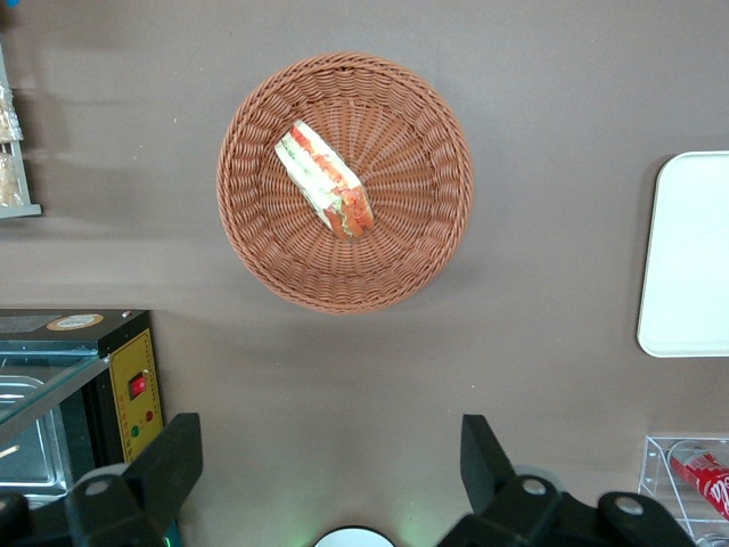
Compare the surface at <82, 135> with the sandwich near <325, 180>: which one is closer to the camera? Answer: The sandwich near <325, 180>
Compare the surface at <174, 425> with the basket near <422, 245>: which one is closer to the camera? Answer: The surface at <174, 425>
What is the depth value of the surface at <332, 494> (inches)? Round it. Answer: 26 in
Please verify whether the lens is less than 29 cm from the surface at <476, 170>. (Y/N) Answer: N
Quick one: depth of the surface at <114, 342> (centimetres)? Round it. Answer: 52 cm
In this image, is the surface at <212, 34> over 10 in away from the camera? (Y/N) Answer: Y
